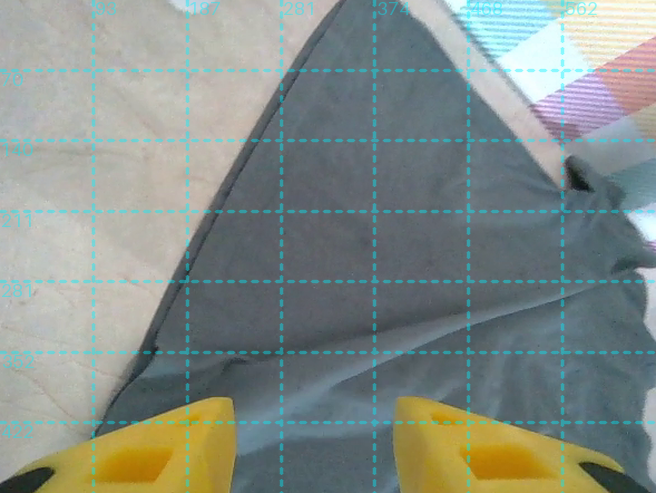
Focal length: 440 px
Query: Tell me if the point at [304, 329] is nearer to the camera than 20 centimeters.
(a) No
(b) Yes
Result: (a) No
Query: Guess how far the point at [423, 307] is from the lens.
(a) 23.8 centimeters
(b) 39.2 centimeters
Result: (b) 39.2 centimeters
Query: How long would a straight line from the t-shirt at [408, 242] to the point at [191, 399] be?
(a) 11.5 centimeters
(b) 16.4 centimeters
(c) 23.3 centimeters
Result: (c) 23.3 centimeters
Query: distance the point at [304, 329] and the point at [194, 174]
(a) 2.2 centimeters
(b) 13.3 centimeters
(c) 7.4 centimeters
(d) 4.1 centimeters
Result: (b) 13.3 centimeters
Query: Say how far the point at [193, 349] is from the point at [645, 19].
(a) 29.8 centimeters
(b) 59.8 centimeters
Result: (b) 59.8 centimeters
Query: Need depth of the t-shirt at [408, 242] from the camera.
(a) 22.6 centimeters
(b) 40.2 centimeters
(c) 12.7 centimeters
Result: (b) 40.2 centimeters
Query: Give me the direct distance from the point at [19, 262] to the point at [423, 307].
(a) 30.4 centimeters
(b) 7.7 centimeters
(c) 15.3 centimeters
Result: (a) 30.4 centimeters
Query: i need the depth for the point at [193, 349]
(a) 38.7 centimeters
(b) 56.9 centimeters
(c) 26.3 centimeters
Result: (c) 26.3 centimeters
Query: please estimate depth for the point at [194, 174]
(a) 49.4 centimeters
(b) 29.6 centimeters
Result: (b) 29.6 centimeters
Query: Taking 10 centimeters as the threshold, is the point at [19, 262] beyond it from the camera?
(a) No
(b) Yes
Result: (b) Yes
